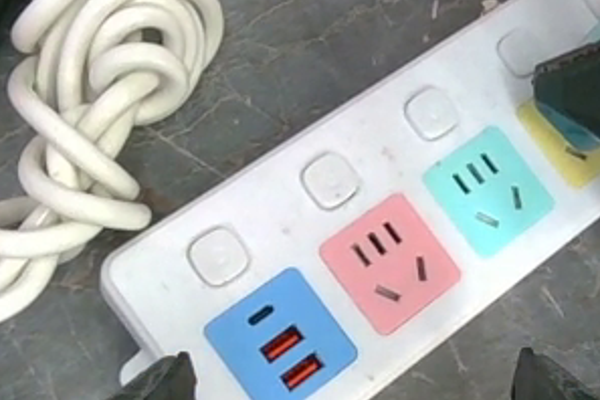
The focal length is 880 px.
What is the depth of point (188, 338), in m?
0.248
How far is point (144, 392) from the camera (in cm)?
12.1
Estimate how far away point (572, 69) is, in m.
0.238
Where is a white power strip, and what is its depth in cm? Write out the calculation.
Position in the image: (332, 261)
Endpoints: (409, 66), (536, 265)
Size in the image = √((536 - 409)² + (265 - 66)²) = 236 px
Real size ≈ 7.6 cm
Depth = focal length × real size / size in the image = 880 × 7.6 / 236 = 28.3 cm
